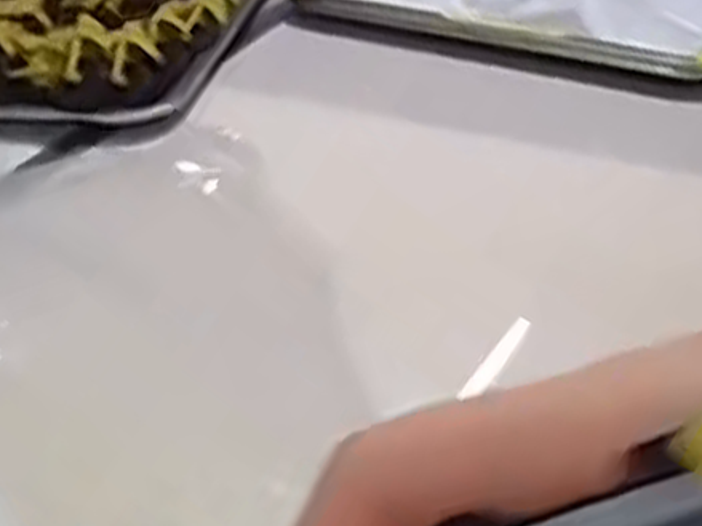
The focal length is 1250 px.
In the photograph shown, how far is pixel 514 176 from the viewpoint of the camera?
721mm

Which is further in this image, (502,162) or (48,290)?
(502,162)

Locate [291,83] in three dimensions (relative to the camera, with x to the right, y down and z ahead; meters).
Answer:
(-0.045, -0.137, 0.954)

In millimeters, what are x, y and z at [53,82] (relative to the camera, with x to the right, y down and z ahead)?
(-187, -114, 770)

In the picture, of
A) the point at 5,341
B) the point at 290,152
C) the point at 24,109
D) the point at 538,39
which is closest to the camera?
the point at 5,341

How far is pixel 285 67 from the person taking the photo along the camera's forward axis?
3.123 ft

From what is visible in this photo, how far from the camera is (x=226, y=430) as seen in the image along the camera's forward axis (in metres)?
0.327

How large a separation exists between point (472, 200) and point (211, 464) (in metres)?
0.409

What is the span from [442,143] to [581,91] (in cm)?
15.7

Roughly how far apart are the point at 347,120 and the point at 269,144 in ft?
0.182

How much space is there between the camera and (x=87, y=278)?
32.4 centimetres

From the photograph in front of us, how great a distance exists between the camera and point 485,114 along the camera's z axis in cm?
90.2

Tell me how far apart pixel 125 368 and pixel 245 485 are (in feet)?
0.144

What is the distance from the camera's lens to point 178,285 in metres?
0.329

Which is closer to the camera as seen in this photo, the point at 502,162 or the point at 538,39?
the point at 502,162

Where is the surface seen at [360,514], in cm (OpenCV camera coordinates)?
(0.1, 3.5, 17.7)

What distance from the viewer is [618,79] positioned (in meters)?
0.831

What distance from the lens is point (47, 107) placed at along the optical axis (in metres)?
0.773

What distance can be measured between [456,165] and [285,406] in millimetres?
414

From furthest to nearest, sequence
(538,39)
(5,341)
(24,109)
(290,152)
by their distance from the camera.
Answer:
(538,39) → (24,109) → (290,152) → (5,341)

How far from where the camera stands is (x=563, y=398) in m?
0.173

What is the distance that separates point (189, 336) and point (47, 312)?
0.125 ft

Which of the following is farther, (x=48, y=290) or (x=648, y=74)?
(x=648, y=74)
